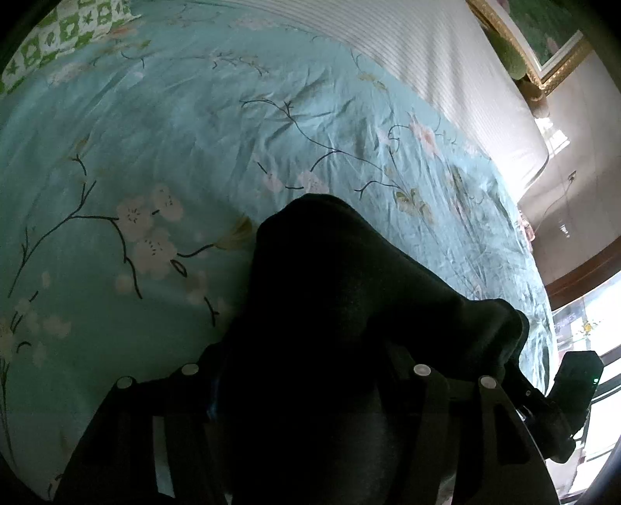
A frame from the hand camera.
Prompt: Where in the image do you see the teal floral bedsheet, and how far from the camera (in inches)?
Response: [155, 155], 5 inches

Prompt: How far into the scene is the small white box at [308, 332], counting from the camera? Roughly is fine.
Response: I don't see the small white box anywhere in the frame.

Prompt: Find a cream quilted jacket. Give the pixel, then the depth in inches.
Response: No cream quilted jacket in view, so I can't say.

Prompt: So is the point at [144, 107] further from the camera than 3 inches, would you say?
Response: yep

